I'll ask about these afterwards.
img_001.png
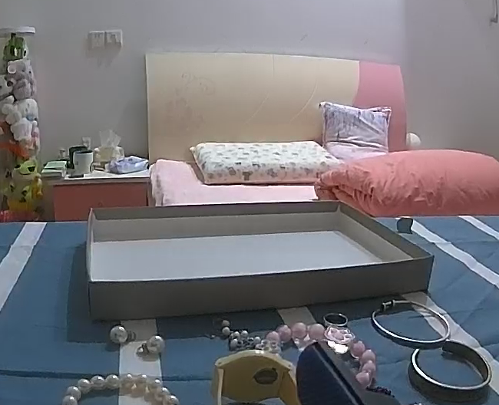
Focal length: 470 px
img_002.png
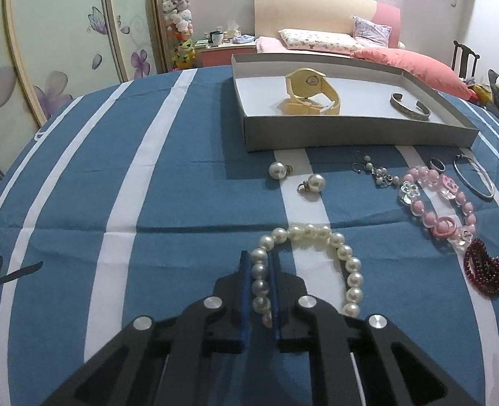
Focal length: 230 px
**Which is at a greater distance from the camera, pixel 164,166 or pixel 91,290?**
Pixel 164,166

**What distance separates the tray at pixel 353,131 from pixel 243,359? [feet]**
0.6 feet

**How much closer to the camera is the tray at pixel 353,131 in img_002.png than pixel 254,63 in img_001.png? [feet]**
7.2 feet

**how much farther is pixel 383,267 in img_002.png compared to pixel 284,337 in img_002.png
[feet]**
0.2 feet

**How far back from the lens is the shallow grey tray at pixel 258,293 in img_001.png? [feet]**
1.2 feet

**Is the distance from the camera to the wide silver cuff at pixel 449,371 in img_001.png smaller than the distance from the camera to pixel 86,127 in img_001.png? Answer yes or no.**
Yes

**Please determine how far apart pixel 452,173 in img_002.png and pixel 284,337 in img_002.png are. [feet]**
0.8 feet

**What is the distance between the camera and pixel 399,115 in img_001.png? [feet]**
8.5 feet

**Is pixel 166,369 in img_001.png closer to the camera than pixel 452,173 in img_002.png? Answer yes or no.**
No

